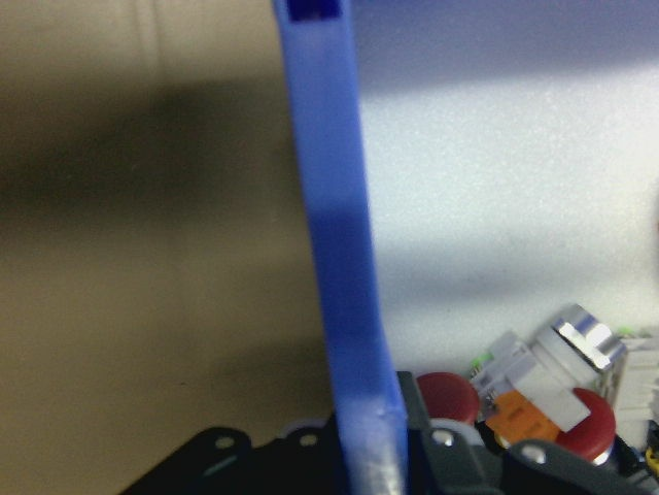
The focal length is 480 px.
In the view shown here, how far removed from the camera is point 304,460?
109 millimetres

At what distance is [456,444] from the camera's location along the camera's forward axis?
0.354ft

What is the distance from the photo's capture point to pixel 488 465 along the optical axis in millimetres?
102
